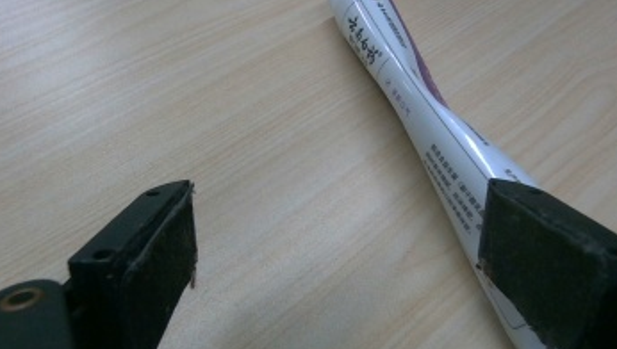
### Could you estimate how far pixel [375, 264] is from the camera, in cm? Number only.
14.0

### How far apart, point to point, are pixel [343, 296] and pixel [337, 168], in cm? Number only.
5.3

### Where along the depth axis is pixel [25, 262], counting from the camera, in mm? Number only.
134

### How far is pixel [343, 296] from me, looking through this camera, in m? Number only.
0.133

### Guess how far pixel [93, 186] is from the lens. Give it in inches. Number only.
6.0

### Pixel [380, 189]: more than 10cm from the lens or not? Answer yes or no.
Yes

